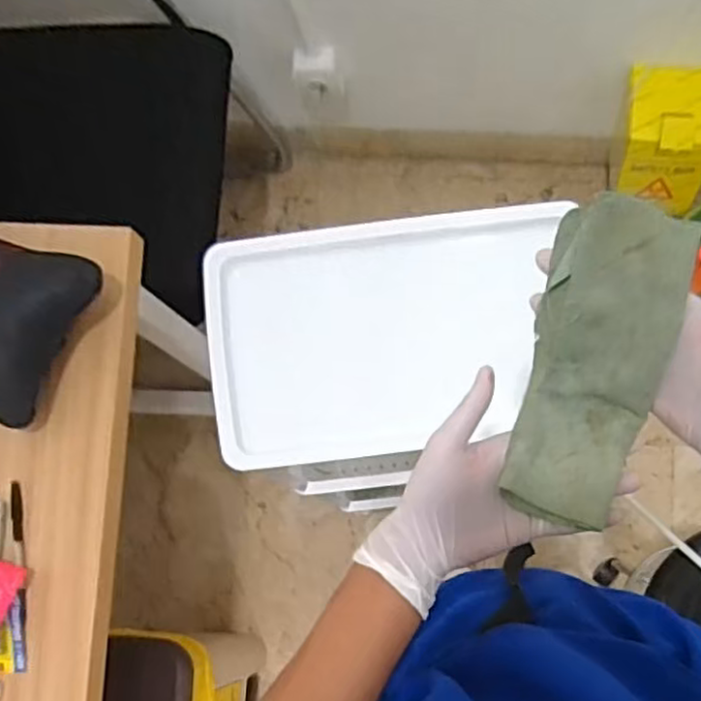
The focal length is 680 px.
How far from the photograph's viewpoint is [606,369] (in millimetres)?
398

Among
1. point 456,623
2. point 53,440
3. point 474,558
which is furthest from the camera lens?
point 53,440

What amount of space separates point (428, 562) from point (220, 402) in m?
0.479

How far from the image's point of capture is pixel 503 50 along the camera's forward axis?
135.3cm

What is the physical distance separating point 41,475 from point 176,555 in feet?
2.404

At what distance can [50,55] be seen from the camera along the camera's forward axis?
4.373 ft

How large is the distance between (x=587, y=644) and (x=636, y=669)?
0.129ft

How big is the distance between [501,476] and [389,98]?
3.854 feet

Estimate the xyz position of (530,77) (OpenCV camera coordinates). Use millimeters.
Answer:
(354, -488, 1378)

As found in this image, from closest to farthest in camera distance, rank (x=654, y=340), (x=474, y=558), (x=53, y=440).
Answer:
(x=654, y=340) → (x=474, y=558) → (x=53, y=440)

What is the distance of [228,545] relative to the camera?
1.441 m

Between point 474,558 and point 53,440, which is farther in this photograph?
point 53,440

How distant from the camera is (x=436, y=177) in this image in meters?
1.590

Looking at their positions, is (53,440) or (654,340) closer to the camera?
(654,340)

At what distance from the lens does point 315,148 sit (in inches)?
62.50

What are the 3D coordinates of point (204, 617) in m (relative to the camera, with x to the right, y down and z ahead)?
(-0.291, 0.556, 1.413)

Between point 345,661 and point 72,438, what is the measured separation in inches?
19.50

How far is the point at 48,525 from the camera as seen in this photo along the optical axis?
76.7cm

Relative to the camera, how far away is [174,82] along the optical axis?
1311mm

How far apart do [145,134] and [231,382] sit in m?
0.636

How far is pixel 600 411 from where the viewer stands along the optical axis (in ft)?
1.359

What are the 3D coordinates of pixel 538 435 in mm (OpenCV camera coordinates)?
(121, 54, 420)
